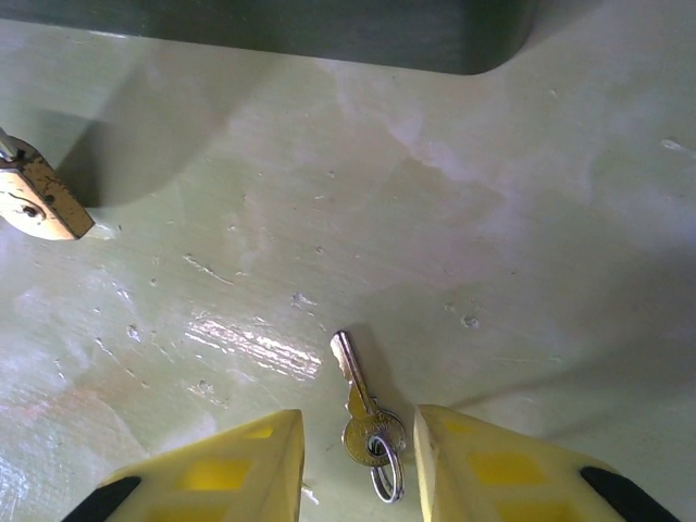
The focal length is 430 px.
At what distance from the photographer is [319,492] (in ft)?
0.366

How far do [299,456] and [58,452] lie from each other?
0.321 ft

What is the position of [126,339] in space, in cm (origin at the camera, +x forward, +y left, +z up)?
(12.5, 6.6, -2.3)

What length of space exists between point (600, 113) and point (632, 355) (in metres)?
0.051

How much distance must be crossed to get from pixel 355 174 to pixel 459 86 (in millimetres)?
30

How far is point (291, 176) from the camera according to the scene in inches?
4.17

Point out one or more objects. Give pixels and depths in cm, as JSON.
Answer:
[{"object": "key", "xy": [364, 408], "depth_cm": 10.5}]

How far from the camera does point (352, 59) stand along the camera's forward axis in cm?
9.9

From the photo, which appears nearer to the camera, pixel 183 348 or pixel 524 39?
pixel 524 39

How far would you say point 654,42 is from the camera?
0.271ft

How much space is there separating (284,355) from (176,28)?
0.294ft

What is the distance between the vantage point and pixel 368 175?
3.96 inches

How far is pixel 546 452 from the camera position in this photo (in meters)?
0.068

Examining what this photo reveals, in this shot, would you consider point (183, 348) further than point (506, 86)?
Yes

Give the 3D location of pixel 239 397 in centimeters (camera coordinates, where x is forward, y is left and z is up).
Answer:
(11.6, 3.1, -3.7)

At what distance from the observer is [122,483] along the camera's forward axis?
0.063 metres

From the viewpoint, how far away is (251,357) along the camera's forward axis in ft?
0.373
